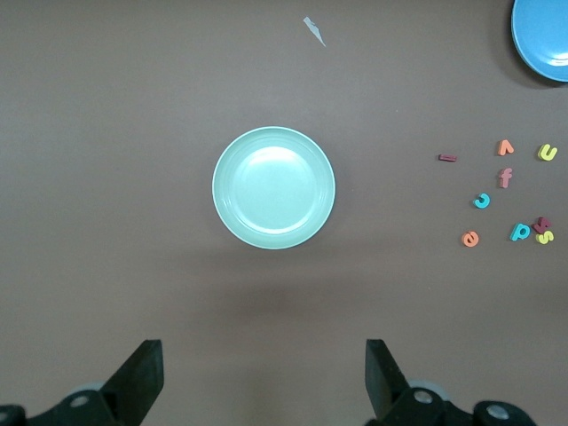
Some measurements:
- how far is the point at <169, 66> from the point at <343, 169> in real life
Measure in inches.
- 12.9 in
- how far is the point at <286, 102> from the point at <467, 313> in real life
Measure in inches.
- 19.1 in
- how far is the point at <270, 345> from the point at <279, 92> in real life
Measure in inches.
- 17.2 in
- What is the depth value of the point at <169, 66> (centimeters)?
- 54.9 cm
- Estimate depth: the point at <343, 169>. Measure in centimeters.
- 57.4 cm
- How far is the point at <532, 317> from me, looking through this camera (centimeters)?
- 61.2 cm
